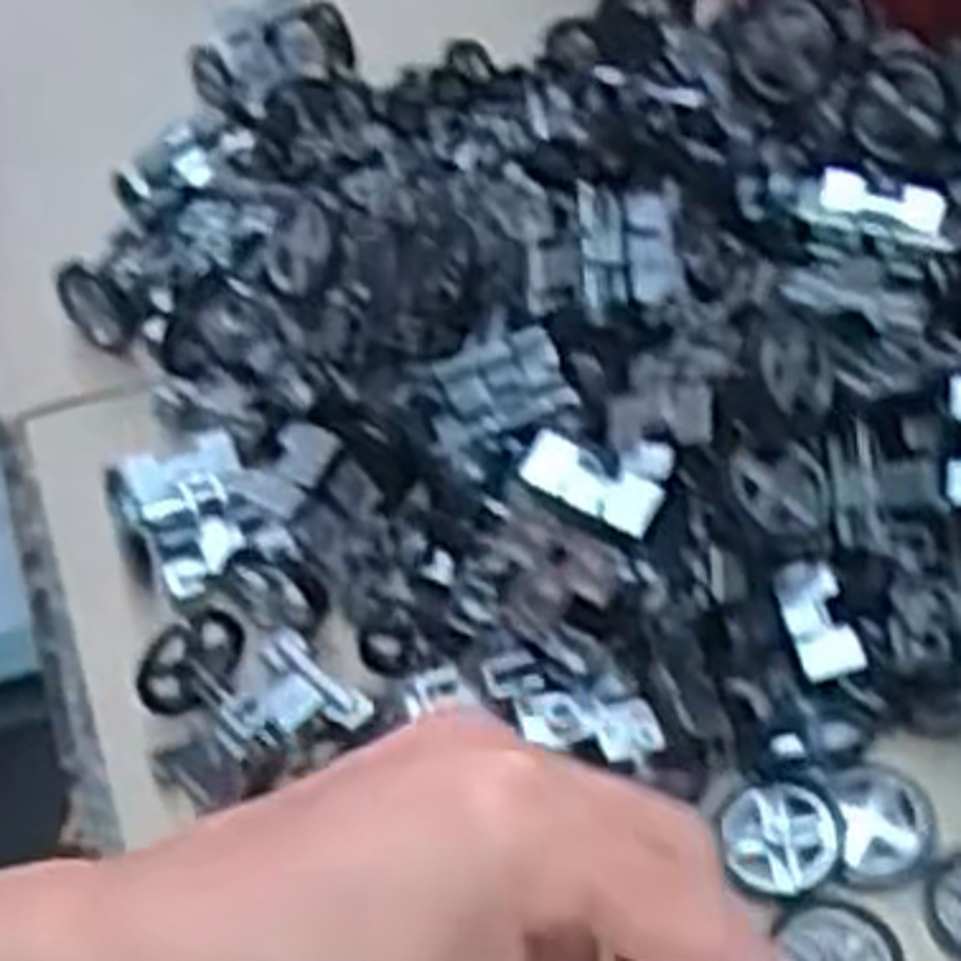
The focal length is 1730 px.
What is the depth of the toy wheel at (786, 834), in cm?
36.3
